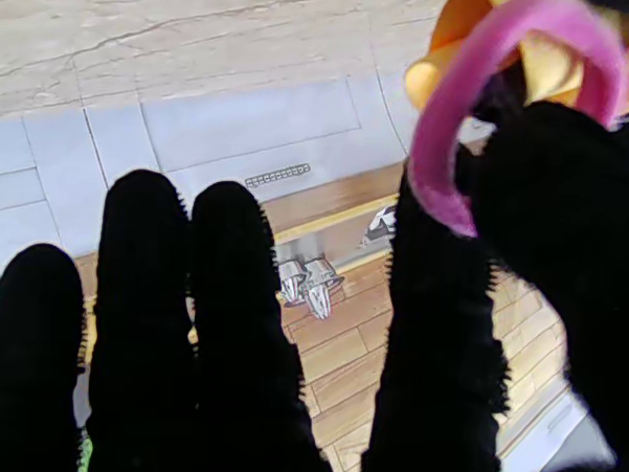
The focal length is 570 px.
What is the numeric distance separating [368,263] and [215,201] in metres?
0.491

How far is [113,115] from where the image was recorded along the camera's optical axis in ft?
1.510

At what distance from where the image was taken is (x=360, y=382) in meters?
0.558

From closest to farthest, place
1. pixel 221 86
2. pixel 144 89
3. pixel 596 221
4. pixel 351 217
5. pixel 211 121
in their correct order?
pixel 596 221 → pixel 144 89 → pixel 221 86 → pixel 211 121 → pixel 351 217

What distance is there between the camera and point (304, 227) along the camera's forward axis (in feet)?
1.848

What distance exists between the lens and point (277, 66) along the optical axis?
452 mm

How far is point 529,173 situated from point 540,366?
0.725 metres

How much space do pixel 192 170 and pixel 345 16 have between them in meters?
0.209

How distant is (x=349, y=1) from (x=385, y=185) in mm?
326

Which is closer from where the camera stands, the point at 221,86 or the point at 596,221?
the point at 596,221

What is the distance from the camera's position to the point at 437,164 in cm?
10.4

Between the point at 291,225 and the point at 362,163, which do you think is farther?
the point at 362,163

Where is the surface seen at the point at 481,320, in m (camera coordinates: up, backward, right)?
(-0.017, -0.121, 0.034)

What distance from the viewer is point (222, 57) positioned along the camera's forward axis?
0.377 meters

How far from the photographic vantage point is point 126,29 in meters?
0.278

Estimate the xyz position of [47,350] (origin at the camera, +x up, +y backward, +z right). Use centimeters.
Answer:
(-2.1, -10.4, -5.0)

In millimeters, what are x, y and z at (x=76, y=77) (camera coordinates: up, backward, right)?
(96, -331, -145)

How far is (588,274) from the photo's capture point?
0.230 ft

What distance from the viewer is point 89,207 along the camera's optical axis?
1.456ft

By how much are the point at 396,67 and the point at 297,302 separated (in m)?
0.269

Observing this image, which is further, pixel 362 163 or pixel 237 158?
pixel 362 163

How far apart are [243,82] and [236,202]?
380 mm

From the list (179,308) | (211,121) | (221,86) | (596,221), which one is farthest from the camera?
(211,121)
